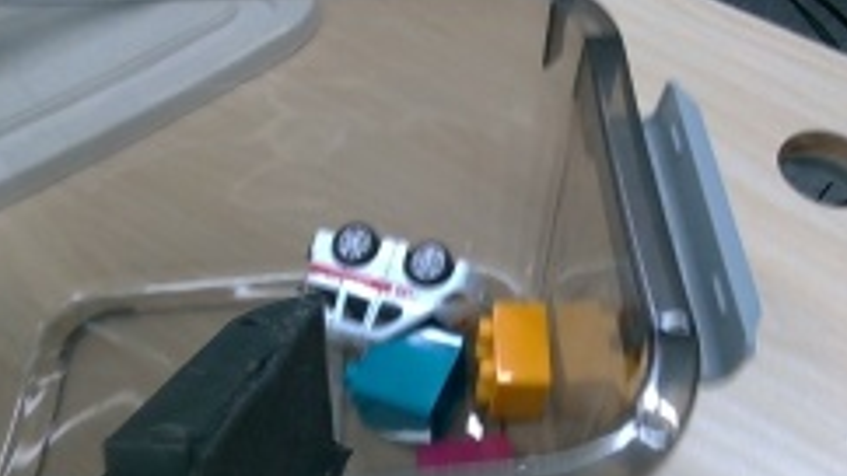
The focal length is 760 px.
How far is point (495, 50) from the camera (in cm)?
23.9
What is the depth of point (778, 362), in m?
0.302
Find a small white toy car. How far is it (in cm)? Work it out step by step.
Pixel: (390, 281)
Edges: (309, 269), (451, 306)
Span in pixels = √((451 − 309)² + (306 − 269)²) = 147 px
True span ≈ 5.3 cm
Depth = focal length × true span / span in pixels = 760 × 5.3 / 147 = 27.4 cm
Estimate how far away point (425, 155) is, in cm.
27.6
